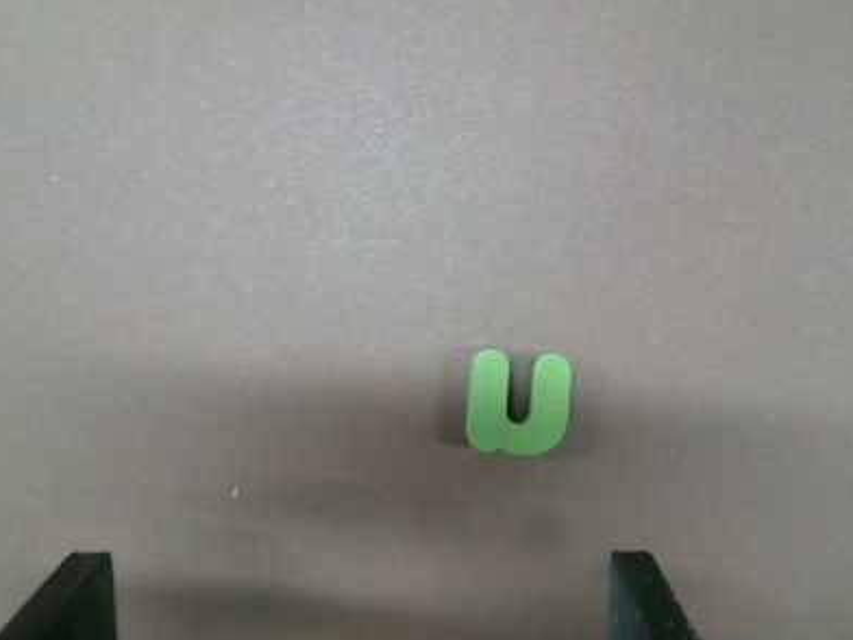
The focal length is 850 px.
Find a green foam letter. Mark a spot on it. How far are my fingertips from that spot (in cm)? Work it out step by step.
Where the fingertips would meet: pixel (362, 567), depth: about 16.4 cm
Green foam letter: pixel (532, 436), depth: about 19.6 cm
Forward = object depth - fingertip depth = 19.6 - 16.4 = 3.2 cm
Right of the fingertips: about 3.7 cm
Down from the fingertips: about -1.9 cm
Distance = sqrt(forward^2 + right^2 + down^2) = sqrt(3.2^2 + 3.7^2 + (-1.9)^2) = 5.2 cm
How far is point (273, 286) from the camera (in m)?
0.205
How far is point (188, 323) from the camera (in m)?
0.204
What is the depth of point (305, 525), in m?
0.202
